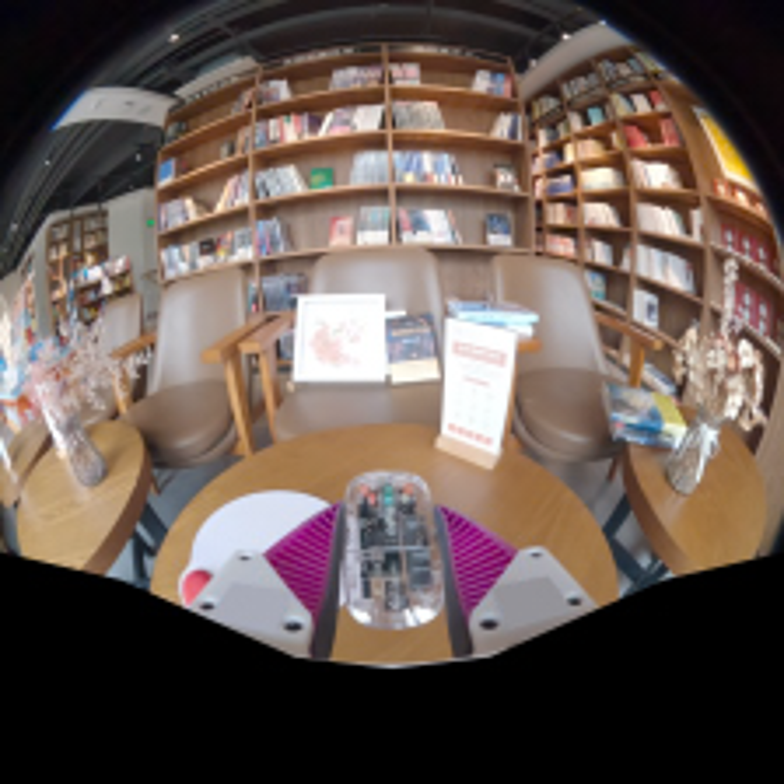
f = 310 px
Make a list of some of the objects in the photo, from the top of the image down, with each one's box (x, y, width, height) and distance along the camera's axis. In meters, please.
- brown leather chair: [242, 248, 202, 193]; 1.012 m
- brown leather chair: [490, 256, 172, 206]; 0.813 m
- brown leather chair: [116, 270, 146, 199]; 0.830 m
- white framed picture: [294, 294, 94, 88]; 0.982 m
- white menu sign: [441, 318, 77, 137]; 0.419 m
- round wooden side table: [150, 424, 470, 241]; 0.386 m
- white round placemat: [178, 490, 154, 112]; 0.364 m
- red round object: [182, 570, 32, 36]; 0.243 m

